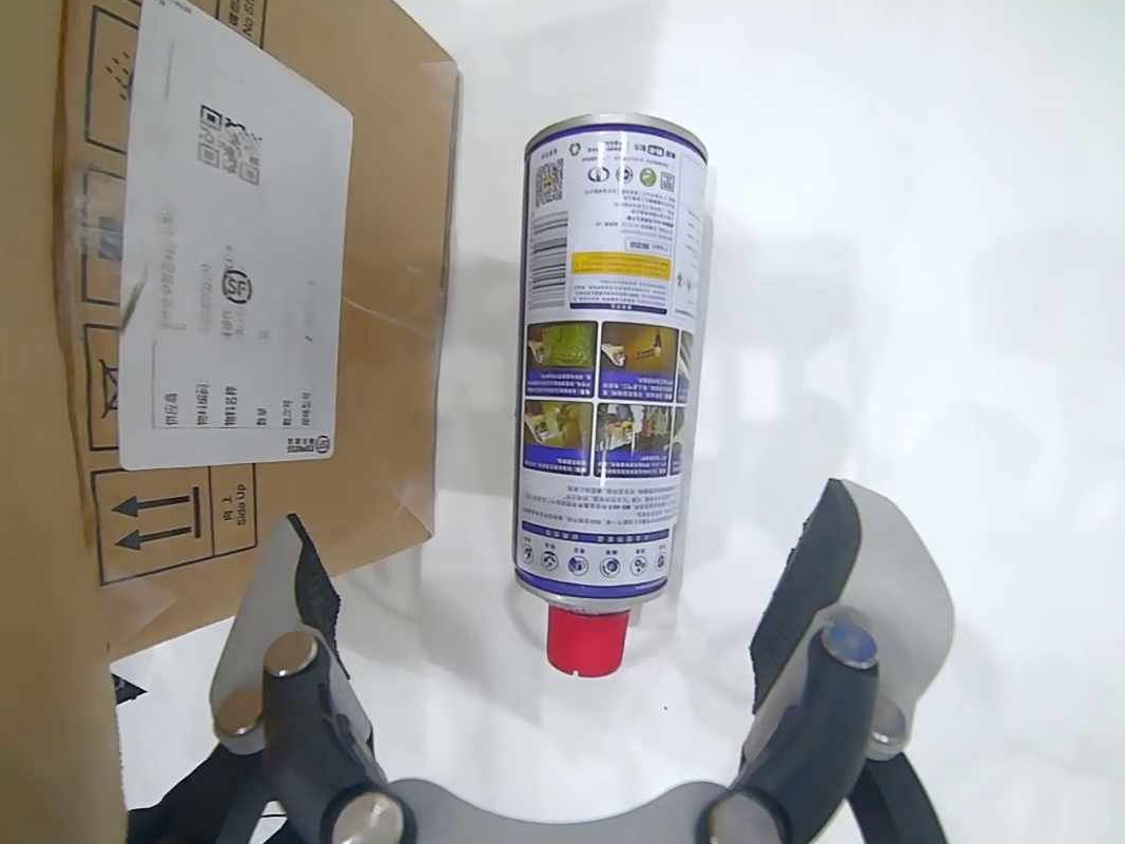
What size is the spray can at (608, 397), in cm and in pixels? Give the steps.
Actual size ≈ 20.0 cm
Opposite edges: (599, 674), (618, 115)
Size in the image = √((618 - 599)² + (674 - 115)²) = 559 px
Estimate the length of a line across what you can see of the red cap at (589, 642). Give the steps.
Actual size ≈ 3.2 cm
Opposite edges: (546, 639), (623, 645)
Size in the image = √((623 - 546)² + (645 - 639)²) = 77 px
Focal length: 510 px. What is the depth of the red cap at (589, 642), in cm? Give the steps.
Distance from the camera = focal length · actual size / size in the image = 510 · 3.2 / 77 = 21.2 cm
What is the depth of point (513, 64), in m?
0.232
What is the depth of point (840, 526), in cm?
8.8
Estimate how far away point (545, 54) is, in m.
0.225
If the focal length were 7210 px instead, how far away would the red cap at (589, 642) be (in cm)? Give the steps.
Distance from the camera = focal length · actual size / size in the image = 7210 · 3.2 / 77 = 299.6 cm
